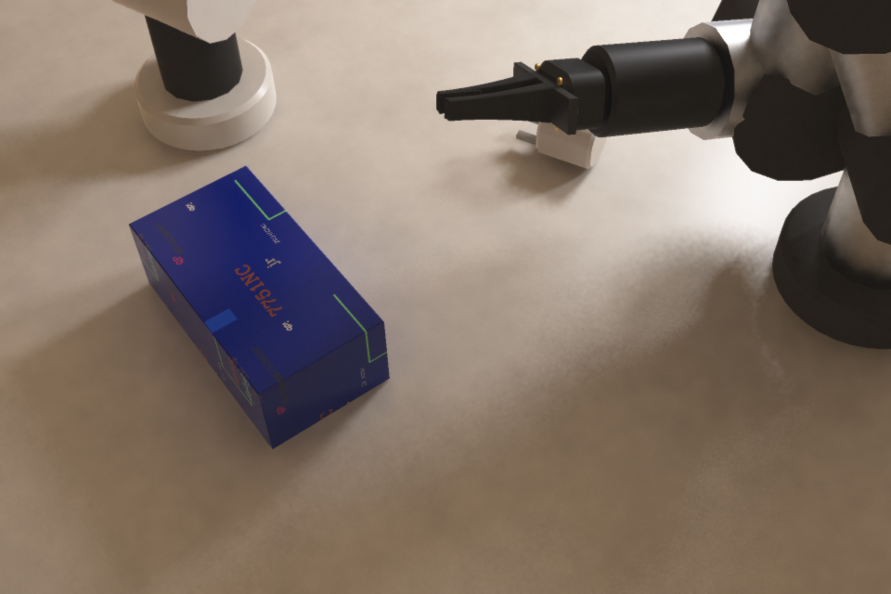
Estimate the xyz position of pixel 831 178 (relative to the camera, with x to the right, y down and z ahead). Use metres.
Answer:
(0.297, -0.091, 0.884)

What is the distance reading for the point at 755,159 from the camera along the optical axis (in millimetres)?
752

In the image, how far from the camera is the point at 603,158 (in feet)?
2.959

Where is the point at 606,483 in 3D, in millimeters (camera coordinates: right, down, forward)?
(102, 118, 725)

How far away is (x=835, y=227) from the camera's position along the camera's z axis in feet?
2.521

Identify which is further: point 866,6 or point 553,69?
point 553,69

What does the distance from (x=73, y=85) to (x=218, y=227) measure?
27.9 cm

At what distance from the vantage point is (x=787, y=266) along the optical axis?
31.14 inches

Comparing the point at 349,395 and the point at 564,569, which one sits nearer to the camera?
the point at 564,569

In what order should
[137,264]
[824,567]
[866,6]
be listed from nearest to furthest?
[866,6], [824,567], [137,264]

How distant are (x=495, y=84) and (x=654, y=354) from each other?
0.720 ft

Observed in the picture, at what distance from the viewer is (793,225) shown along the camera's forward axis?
0.809 meters

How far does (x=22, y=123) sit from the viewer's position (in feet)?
3.073

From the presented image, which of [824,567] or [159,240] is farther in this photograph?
[159,240]

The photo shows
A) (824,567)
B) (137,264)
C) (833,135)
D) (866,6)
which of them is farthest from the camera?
(137,264)

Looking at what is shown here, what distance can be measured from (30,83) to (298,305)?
0.394m

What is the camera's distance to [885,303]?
30.12 inches

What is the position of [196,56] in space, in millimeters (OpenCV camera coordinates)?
(-188, -181, 864)

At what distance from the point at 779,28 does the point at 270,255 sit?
13.68 inches

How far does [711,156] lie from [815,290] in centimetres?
17.1

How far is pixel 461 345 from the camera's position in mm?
792

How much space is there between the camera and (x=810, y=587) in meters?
0.680

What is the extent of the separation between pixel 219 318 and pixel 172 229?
0.283 feet
